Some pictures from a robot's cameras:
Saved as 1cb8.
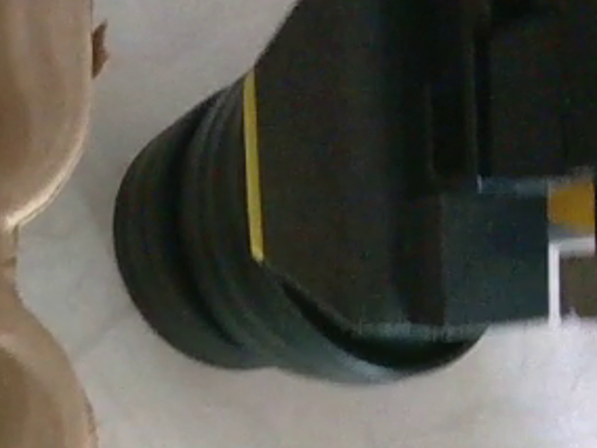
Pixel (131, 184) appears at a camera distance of twenty-six centimetres.
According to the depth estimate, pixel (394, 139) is thirteen centimetres from the camera.
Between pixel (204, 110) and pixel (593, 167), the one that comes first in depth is pixel (593, 167).
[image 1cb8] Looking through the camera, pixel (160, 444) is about twenty-six centimetres away.
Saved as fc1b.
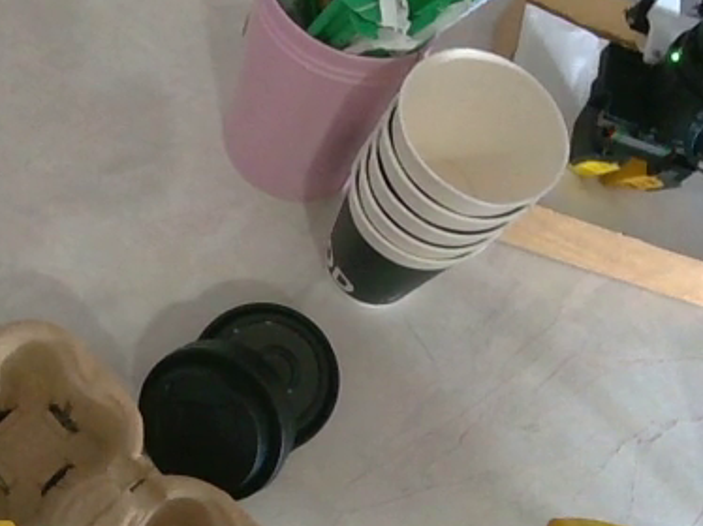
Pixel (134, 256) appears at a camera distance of forty-seven centimetres.
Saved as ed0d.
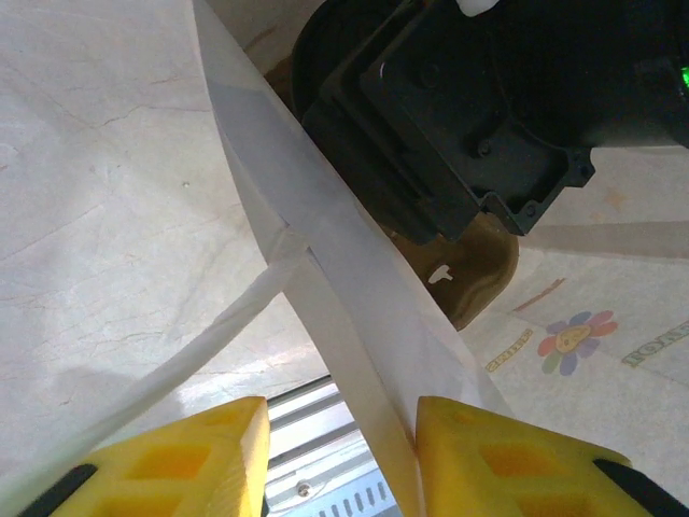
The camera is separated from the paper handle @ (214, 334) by thirty-one centimetres.
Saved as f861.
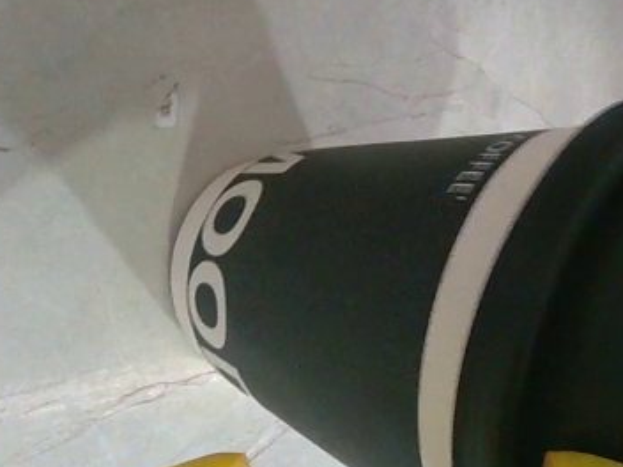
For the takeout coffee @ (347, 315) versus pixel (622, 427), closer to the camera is pixel (622, 427).
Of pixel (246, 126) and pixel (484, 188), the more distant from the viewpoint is pixel (246, 126).
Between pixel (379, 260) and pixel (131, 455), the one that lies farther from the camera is pixel (131, 455).
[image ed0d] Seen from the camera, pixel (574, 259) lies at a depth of forty centimetres.
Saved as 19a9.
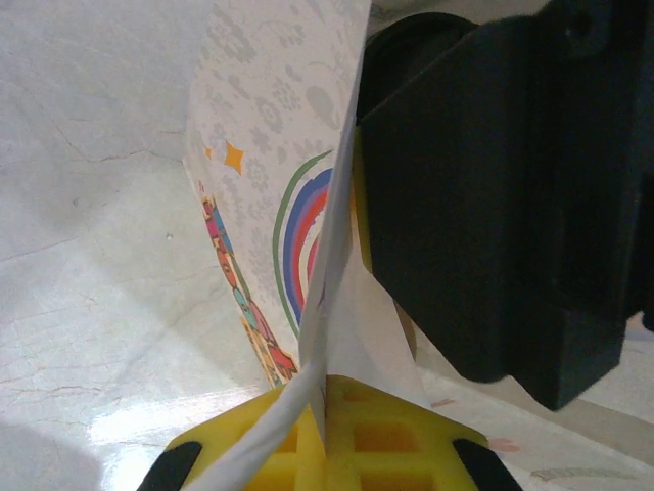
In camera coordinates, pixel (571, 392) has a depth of six centimetres.
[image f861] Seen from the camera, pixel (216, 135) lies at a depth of eighteen centimetres.
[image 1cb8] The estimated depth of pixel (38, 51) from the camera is nineteen centimetres.
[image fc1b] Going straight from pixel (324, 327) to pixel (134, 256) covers thirteen centimetres.
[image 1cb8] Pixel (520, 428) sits thirty-four centimetres from the camera.
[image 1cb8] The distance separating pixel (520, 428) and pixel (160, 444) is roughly fifteen centimetres.
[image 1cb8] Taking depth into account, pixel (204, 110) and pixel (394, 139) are eleven centimetres apart.
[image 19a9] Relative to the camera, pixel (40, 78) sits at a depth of twenty-five centimetres.
